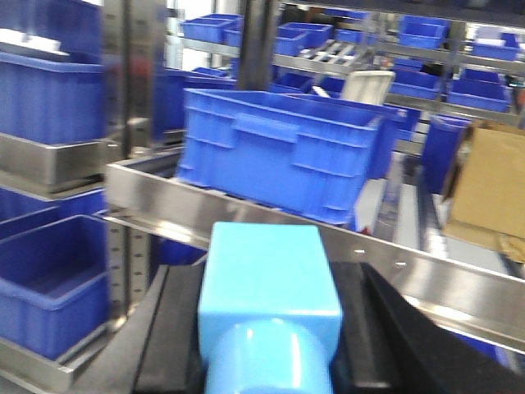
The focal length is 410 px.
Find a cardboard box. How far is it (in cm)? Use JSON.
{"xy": [486, 180], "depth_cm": 70.0}
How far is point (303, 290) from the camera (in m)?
0.091
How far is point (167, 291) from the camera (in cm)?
9.7
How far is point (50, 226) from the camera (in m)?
1.296
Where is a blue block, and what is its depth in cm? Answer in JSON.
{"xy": [271, 313], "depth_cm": 8.4}
